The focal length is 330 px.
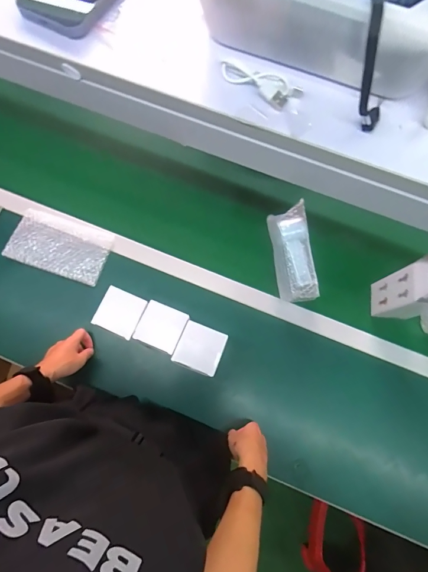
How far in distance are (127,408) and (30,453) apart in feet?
0.790

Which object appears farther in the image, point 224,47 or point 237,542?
point 237,542

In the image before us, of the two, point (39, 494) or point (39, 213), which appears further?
point (39, 213)

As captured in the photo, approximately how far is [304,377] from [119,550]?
20.80 inches

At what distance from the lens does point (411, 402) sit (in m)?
0.683

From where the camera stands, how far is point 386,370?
27.33 inches

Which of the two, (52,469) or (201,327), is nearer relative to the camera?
(52,469)

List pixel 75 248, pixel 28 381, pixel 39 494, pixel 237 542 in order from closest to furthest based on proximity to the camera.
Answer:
pixel 39 494 < pixel 237 542 < pixel 28 381 < pixel 75 248

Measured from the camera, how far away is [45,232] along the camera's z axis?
0.746m

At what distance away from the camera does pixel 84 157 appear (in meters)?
0.805

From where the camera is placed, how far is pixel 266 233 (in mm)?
757

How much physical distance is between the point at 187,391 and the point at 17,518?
0.462m

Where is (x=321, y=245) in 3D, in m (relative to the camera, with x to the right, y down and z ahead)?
(0.253, -0.096, 0.782)

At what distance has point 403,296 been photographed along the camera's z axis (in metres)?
0.607

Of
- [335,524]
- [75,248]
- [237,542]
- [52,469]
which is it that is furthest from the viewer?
[335,524]

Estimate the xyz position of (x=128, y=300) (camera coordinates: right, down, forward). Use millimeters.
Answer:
(-142, 24, 551)

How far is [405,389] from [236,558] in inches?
18.99

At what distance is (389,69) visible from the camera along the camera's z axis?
26.1 cm

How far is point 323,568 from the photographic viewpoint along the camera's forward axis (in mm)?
1080

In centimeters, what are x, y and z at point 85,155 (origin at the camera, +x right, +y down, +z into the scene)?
(-31.2, -31.6, 80.4)

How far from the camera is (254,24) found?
0.271 m

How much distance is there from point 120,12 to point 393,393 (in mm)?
770

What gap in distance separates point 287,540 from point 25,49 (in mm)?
1535
